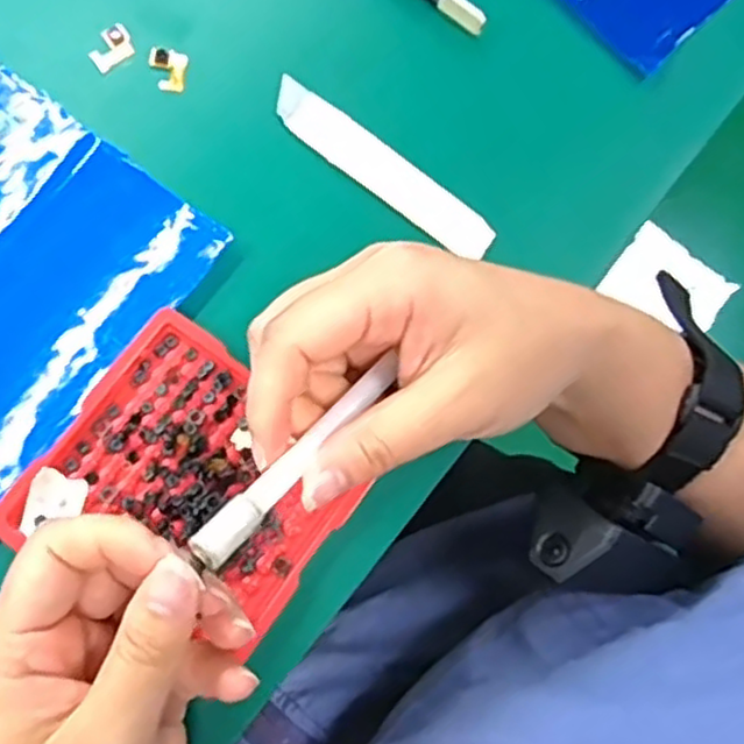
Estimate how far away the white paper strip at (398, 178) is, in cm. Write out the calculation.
Endpoints: (277, 96), (487, 251)
True size ≈ 10.3 cm
Apparent size = √((487 − 277)² + (251 − 96)²) = 261 px
Focal length ≈ 800 px
Depth = focal length × true size ÷ apparent size = 800 × 10.3 ÷ 261 = 31.6 cm
